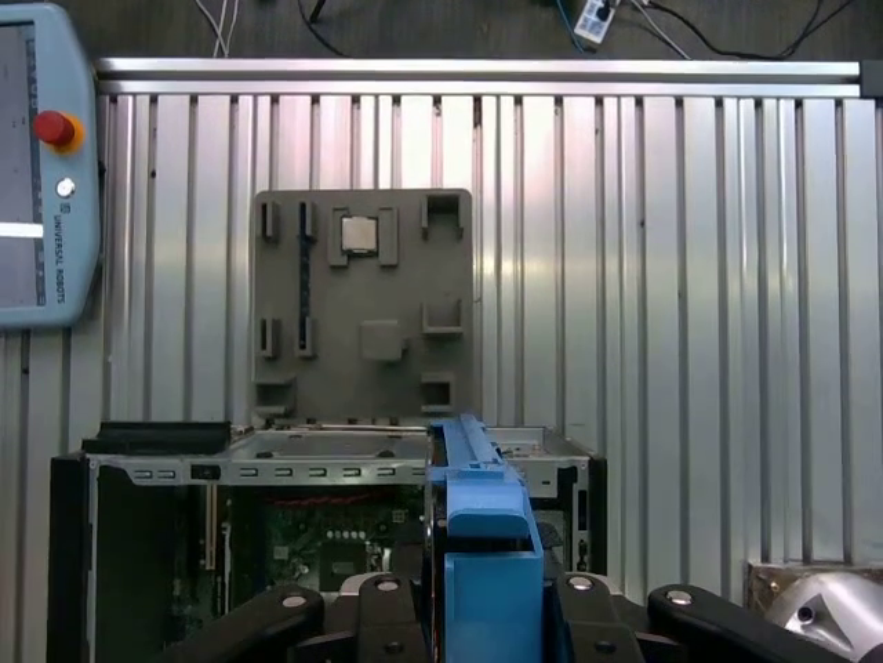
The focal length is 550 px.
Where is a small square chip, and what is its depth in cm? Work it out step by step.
Pixel: (362, 235)
Opposite edges: (359, 216), (359, 253)
Size in pixels = 253 - 216 = 37 px
Real size ≈ 3.5 cm
Distance = focal length * real size / size in pixels = 550 * 3.5 / 37 = 52.0 cm
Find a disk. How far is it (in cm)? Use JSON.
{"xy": [483, 546], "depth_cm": 12.3}
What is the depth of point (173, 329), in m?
0.528
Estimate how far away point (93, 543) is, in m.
0.354
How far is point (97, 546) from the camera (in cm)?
35.7
